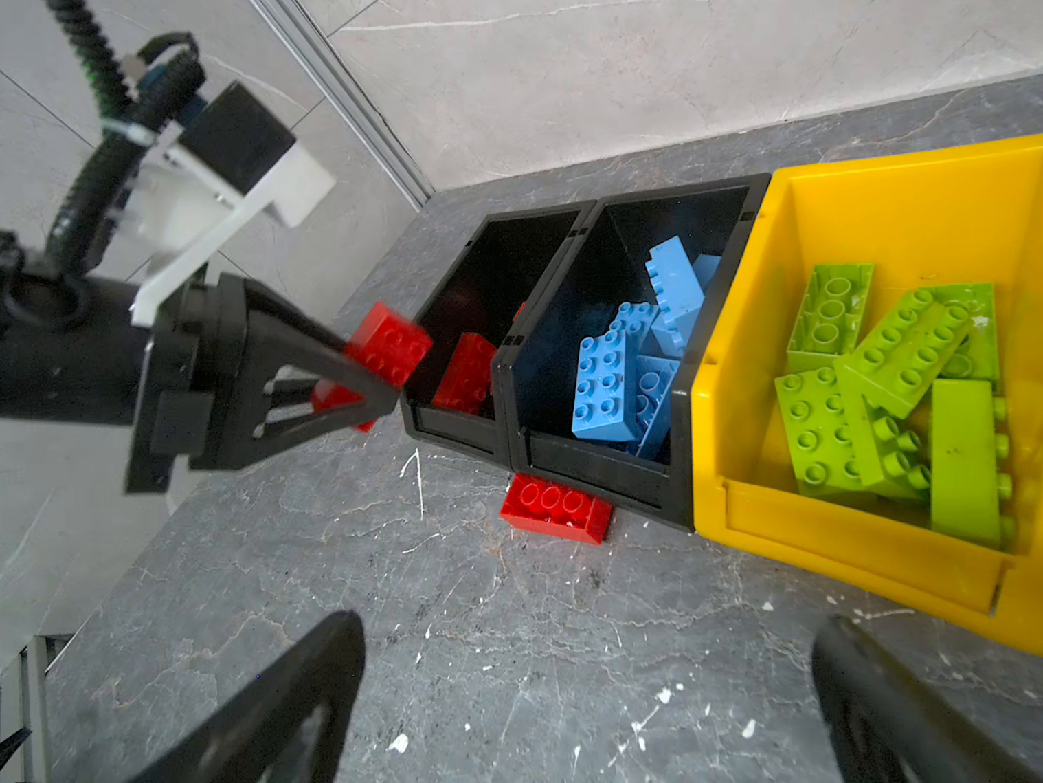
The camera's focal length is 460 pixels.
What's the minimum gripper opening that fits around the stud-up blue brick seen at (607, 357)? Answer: 3.5 centimeters
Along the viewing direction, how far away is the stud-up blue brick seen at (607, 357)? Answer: 27.4 centimeters
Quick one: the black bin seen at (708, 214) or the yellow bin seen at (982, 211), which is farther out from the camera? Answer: the black bin
